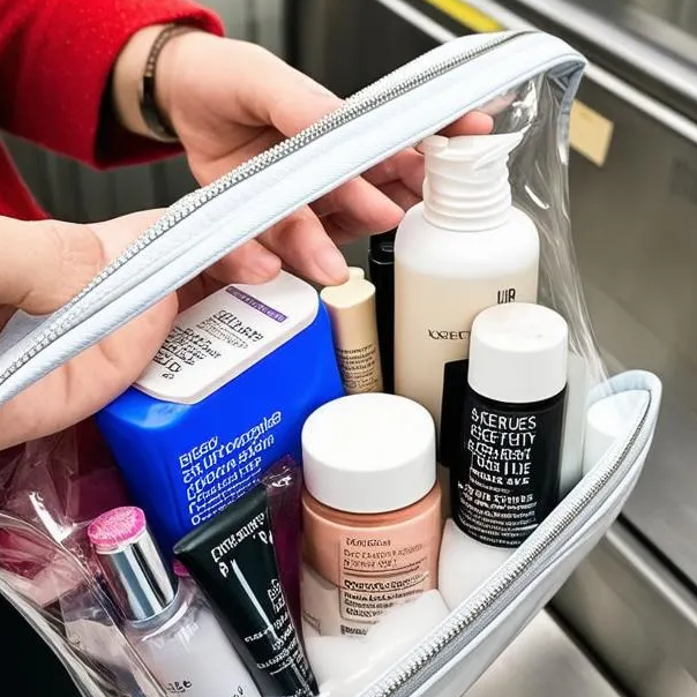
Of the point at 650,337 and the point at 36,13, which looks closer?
the point at 36,13

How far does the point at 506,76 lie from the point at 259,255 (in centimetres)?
10

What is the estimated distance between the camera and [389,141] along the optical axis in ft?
1.11

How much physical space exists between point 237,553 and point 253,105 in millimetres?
218

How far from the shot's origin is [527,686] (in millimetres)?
518

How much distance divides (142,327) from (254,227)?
5cm

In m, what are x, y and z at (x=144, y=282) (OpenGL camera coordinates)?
(-0.06, 0.02, -0.31)

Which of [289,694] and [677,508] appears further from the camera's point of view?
[677,508]

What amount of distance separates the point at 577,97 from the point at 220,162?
0.94 ft

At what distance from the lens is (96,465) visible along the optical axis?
37cm

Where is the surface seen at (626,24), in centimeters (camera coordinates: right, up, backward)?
(18, 21, -71)

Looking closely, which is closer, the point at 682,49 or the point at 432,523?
the point at 432,523

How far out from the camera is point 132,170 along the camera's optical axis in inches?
48.6

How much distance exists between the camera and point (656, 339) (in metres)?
0.69

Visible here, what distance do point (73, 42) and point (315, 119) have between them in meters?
0.16

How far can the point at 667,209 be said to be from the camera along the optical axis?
2.17 feet

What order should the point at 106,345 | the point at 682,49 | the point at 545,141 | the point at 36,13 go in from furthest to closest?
the point at 682,49
the point at 36,13
the point at 545,141
the point at 106,345

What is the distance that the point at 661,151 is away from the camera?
2.15 ft

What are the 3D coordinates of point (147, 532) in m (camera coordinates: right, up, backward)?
(-0.06, -0.06, -0.33)

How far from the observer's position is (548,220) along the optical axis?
16.7 inches

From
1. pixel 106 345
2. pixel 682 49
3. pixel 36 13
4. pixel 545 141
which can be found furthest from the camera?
pixel 682 49

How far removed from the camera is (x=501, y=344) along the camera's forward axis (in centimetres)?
36

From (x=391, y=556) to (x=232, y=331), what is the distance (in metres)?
0.10
